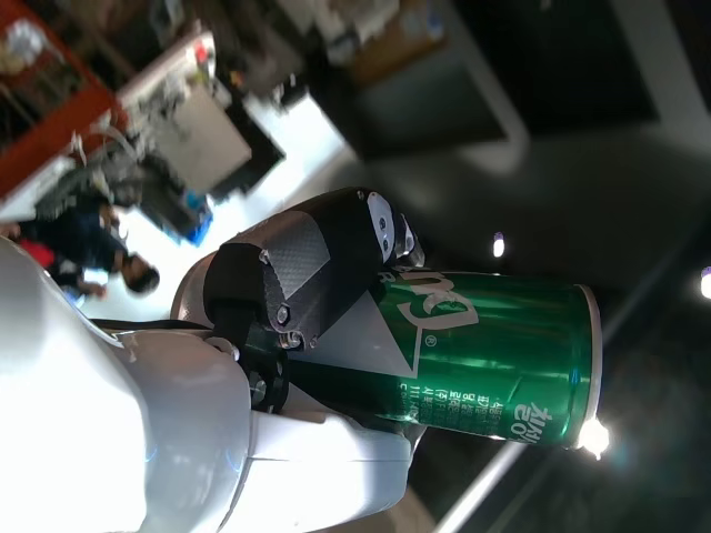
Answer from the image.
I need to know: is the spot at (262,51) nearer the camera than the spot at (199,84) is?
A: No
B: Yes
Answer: A
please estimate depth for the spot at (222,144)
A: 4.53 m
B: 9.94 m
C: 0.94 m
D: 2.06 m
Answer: D
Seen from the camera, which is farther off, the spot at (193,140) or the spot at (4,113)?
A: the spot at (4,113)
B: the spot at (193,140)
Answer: B
